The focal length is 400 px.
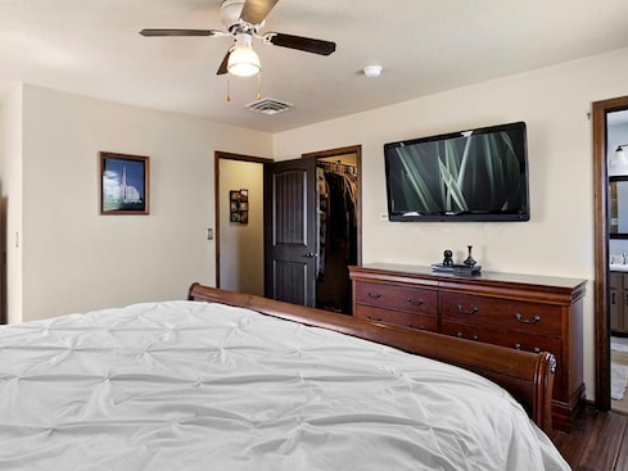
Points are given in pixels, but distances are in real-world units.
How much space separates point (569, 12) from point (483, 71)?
860mm

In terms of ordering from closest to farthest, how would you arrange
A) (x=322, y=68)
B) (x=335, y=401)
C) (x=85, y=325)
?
(x=335, y=401) < (x=85, y=325) < (x=322, y=68)

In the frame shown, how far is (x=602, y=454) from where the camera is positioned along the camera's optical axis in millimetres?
2348

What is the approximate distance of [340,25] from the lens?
227cm

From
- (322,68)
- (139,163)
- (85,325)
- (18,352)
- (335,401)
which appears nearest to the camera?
(335,401)

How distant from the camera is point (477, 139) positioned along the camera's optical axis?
3159mm

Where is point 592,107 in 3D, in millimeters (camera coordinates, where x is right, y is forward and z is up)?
(1876, 2872, 873)

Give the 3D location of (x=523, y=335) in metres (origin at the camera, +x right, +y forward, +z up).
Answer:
(1.33, 2.71, -0.64)

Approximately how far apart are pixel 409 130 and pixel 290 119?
1.27 meters

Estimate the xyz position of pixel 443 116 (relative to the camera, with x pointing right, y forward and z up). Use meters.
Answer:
(1.11, 3.57, 1.04)

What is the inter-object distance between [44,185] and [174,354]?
8.24ft

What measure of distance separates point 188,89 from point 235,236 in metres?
2.65

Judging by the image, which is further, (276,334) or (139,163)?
(139,163)

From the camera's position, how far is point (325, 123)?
14.5 feet

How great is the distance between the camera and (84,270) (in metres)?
3.36

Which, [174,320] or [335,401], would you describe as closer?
[335,401]

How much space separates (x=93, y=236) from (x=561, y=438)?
12.2 feet

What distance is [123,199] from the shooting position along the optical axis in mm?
3599

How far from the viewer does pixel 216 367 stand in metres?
1.34

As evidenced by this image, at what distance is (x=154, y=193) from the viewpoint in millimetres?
3836

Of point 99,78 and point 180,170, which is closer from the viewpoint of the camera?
point 99,78

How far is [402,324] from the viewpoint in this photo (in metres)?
3.27

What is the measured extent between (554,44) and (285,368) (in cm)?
263
